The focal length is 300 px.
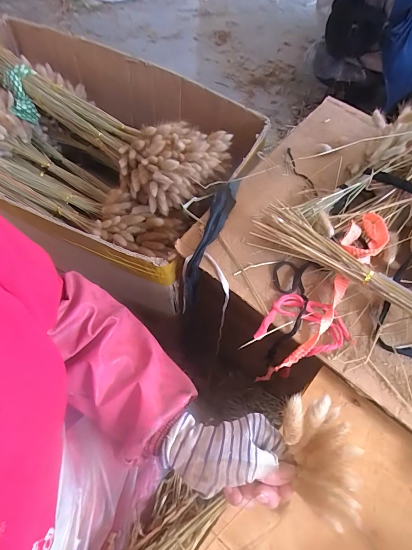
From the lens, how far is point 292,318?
392 millimetres

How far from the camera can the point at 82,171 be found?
0.697m

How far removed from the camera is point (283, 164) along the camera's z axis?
522 mm

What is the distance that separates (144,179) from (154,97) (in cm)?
43.5

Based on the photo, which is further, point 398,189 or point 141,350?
point 398,189

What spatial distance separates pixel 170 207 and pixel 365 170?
12.40 inches

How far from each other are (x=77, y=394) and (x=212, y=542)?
0.690 ft

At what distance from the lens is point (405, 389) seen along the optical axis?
0.364 metres

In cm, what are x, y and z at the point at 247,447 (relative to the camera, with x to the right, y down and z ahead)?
(3.8, 15.9, 28.1)

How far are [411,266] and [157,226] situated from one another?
0.391 metres

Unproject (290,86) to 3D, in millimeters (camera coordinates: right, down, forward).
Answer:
(411, -909, 1474)

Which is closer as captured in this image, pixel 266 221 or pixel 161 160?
pixel 266 221

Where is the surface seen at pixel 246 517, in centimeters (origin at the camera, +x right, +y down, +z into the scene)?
(4.4, 26.3, 33.0)

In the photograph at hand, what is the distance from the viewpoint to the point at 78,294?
0.324 m

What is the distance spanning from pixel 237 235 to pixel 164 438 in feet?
0.929

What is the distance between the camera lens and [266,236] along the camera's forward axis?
1.404 ft

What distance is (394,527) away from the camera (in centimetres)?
32.8

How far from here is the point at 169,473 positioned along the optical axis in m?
0.370

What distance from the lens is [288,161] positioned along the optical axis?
0.522m

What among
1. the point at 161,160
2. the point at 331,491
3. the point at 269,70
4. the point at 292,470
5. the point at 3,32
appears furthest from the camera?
the point at 269,70

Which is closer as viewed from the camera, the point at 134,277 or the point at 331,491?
the point at 331,491

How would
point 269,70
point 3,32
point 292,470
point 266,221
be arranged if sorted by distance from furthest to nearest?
point 269,70 > point 3,32 > point 266,221 > point 292,470

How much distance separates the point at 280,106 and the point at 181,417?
1490 millimetres
